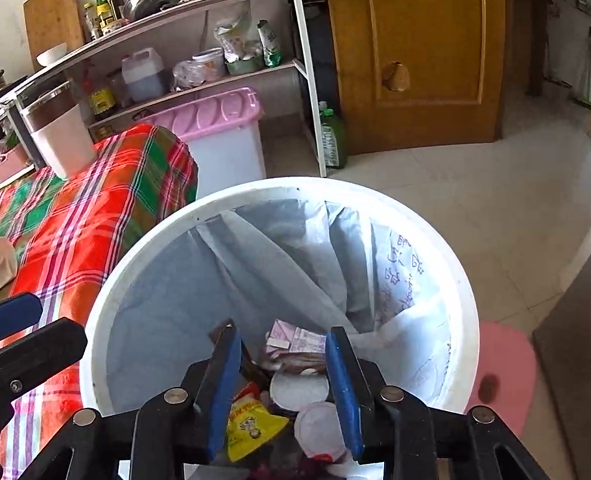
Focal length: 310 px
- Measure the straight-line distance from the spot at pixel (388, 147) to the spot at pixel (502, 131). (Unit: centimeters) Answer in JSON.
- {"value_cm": 75.4}
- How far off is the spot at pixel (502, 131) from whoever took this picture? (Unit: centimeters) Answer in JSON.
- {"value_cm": 131.8}
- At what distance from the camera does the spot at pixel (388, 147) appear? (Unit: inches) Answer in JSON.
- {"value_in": 47.9}
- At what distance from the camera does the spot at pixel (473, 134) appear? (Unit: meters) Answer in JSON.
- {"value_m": 1.187}
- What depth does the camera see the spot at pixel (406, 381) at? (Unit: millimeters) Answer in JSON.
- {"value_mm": 191}
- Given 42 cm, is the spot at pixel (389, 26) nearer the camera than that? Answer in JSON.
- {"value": false}
